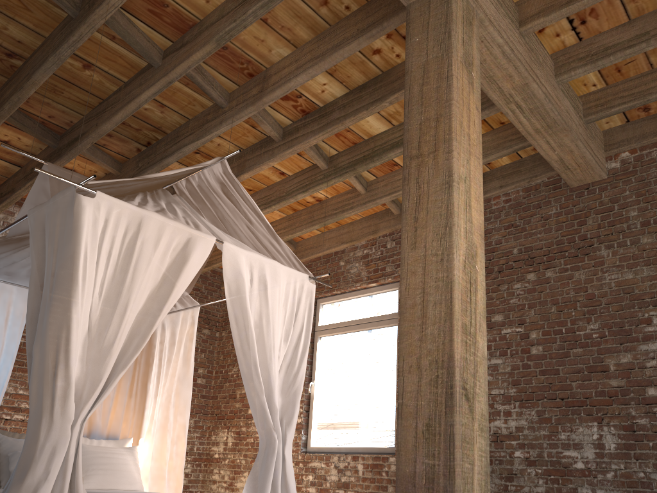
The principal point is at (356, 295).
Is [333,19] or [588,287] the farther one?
[588,287]

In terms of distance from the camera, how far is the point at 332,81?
4.34 metres

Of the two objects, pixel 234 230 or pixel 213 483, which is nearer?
pixel 234 230

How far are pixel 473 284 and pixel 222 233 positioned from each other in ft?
6.95

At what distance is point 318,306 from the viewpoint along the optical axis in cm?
678

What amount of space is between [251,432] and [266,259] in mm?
3592

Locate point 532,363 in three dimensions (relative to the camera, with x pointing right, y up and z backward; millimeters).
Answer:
(1504, -575, -4824)

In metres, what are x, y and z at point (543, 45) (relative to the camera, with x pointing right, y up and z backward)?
(1.27, 1.71, -3.87)

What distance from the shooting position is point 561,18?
3.43 metres

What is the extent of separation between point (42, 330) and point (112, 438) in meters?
2.64

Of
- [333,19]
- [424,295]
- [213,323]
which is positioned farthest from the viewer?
[213,323]

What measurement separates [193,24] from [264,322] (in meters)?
2.06

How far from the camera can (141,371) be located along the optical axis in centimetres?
548

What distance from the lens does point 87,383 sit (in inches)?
113

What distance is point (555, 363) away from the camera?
4698mm

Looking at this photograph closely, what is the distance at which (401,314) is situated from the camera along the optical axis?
252 cm

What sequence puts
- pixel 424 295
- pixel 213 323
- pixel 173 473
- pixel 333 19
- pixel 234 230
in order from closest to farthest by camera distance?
pixel 424 295
pixel 333 19
pixel 234 230
pixel 173 473
pixel 213 323

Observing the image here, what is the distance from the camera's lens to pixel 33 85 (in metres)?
3.98

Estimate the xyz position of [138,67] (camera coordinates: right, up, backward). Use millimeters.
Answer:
(-1623, 1689, -4200)

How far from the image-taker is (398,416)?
239 cm

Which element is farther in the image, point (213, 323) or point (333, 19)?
point (213, 323)

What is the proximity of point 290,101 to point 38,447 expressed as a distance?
3126 mm

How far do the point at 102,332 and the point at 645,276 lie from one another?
388cm
